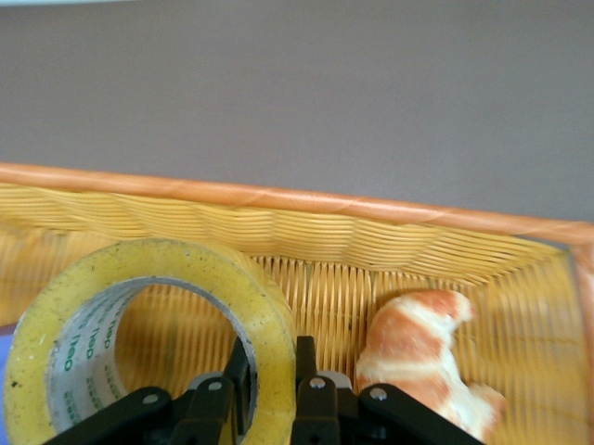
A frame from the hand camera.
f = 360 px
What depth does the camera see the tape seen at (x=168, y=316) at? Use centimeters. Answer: 24.6 cm
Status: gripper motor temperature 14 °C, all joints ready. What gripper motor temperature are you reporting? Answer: My gripper motor temperature is 14 °C.
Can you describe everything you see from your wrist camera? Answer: I see a yellow woven basket with an orange-brown rim, sitting against a plain grey surface. Inside it are a big roll of yellowish tape on the left and a small croissant-shaped pastry on the right. The black fingers of a gripper reach in from the bottom edge.
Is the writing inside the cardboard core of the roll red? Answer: No, it's green.
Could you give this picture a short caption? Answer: A gripper reaches into a woven basket holding a roll of tape and a croissant.
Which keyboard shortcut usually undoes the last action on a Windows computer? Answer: Ctrl+Z
